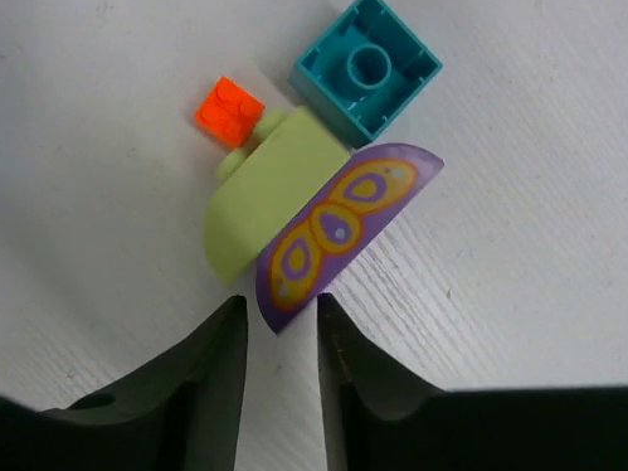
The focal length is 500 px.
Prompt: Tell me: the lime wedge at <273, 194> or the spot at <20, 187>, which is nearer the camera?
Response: the lime wedge at <273, 194>

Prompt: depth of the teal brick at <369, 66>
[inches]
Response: approximately 6.1 inches

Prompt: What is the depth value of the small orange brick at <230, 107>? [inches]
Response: approximately 5.8 inches

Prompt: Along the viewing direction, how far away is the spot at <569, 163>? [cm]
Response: approximately 18.0 centimetres

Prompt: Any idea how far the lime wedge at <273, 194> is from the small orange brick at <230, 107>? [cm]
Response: approximately 3.8 centimetres

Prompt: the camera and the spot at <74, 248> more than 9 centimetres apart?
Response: yep

